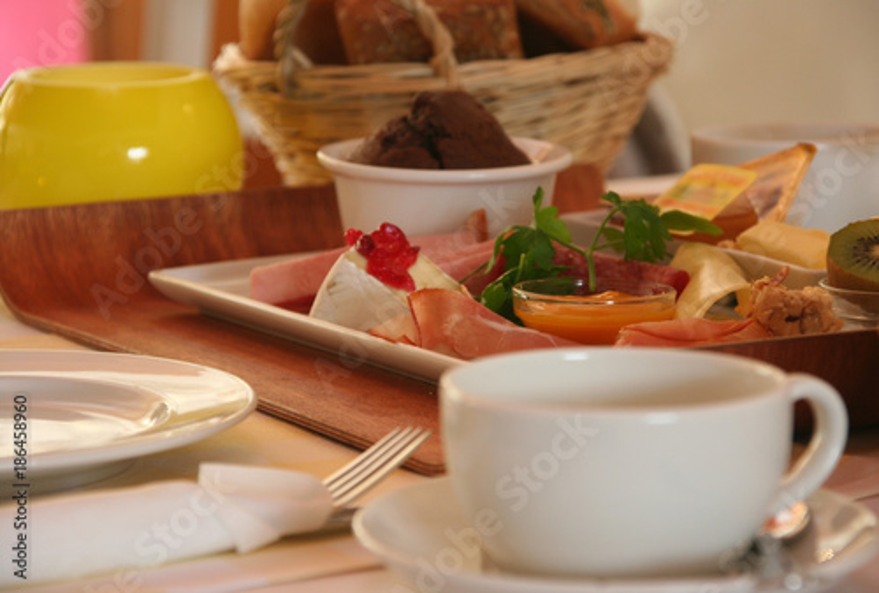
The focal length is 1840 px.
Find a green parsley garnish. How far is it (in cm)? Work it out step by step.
Location: (554, 231)
Opposite edges: (477, 271), (709, 220)
Apparent span = sqrt((709 - 477)^2 + (271 - 220)^2) = 238 px
Physical span: about 9.7 cm
Depth = focal length * physical span / apparent span = 1840 * 9.7 / 238 = 75.0 cm
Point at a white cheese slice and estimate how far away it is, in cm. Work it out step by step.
Location: (370, 292)
Opposite edges: (312, 307), (452, 278)
Apparent span = sqrt((452 - 312)^2 + (307 - 278)^2) = 143 px
Physical span: about 5.8 cm
Depth = focal length * physical span / apparent span = 1840 * 5.8 / 143 = 74.6 cm
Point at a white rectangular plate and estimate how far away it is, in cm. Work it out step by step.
Location: (283, 322)
Opposite edges: (157, 270), (442, 372)
Apparent span = sqrt((442 - 157)^2 + (372 - 270)^2) = 303 px
Physical span: about 12.7 cm
Depth = focal length * physical span / apparent span = 1840 * 12.7 / 303 = 77.1 cm
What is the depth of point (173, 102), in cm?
96.9
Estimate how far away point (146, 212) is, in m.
0.885
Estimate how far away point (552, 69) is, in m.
1.019
